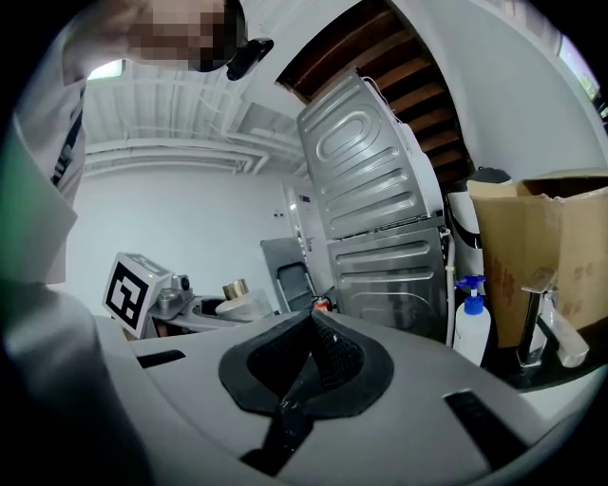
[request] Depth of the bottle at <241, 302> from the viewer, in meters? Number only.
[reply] 0.14
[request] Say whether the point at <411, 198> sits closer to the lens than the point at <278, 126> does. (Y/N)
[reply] Y.
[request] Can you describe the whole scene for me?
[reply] A wide fisheye view looks over a grey gripper with black pads into a white-walled room with pipes along the ceiling. Large ribbed metal panels stand in the middle, with a cardboard box and a pump bottle to the right. On the left there is a white cube with a black-and-white marker near some shiny metal items, and a person is partly visible at the upper left.
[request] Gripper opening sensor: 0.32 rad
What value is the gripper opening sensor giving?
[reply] The gripper opening sensor reads 0.32 rad.
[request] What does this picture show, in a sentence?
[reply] It shows a fisheye view from a gripper in a white room with large metal panels, a cardboard box, a pump bottle and a cube with a printed marker.
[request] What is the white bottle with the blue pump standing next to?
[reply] A cardboard box
